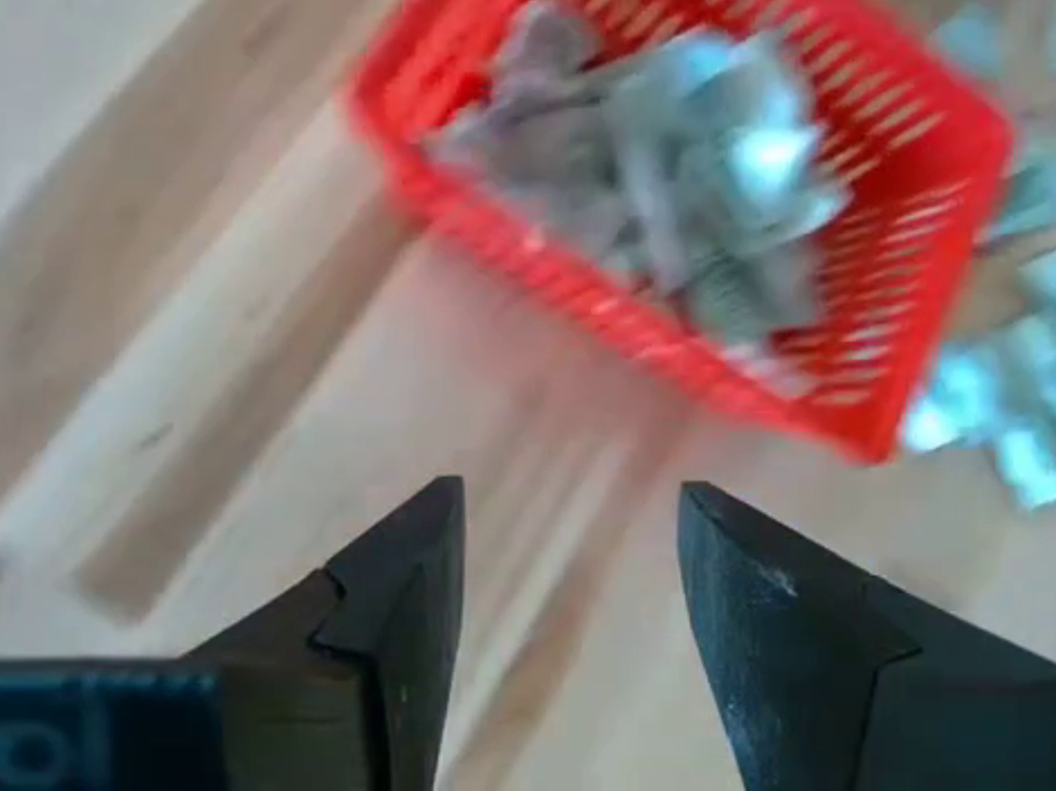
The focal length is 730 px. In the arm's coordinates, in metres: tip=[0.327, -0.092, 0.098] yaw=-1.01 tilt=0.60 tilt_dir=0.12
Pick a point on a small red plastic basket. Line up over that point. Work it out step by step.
Small red plastic basket: at (917, 140)
Where the gripper would land: (452, 527)
Offset right in the image ≈ 0.128 m
Offset up in the image ≈ 0.111 m
Image right, in the arm's axes = (cos(yaw), sin(yaw)) = (cos(-1.01), sin(-1.01)) = (0.532, -0.847)
Image up, in the arm's axes = (-sin(yaw), cos(yaw)) = (0.847, 0.532)
Move = offset right × image right + offset up × image up = 0.128 × (0.532, -0.847) + 0.111 × (0.847, 0.532) = (0.162, -0.049) m
Target = tip + move = (0.327, -0.092) + (0.162, -0.049) = (0.489, -0.141) m
Distance to move = √(0.162² + (-0.049)²) = 0.169 m
Already lined up (within 0.02 m)? 0.169 ≥ 0.02, so no
